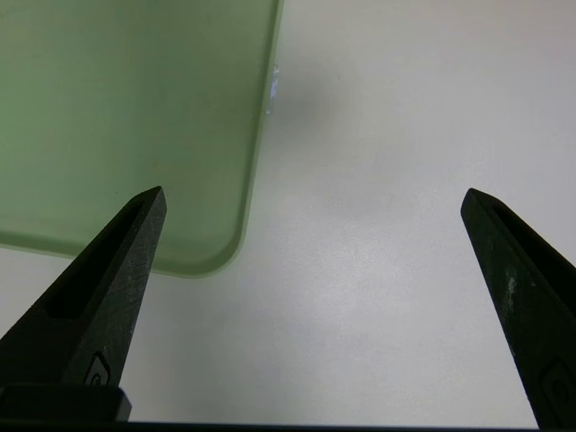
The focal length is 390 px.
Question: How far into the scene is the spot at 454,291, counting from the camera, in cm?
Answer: 27.0 cm

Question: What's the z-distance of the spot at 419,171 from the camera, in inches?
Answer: 10.1 in

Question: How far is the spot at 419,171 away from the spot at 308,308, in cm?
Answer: 11.8 cm

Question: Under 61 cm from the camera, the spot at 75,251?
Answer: Yep

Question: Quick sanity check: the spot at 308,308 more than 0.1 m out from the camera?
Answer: Yep

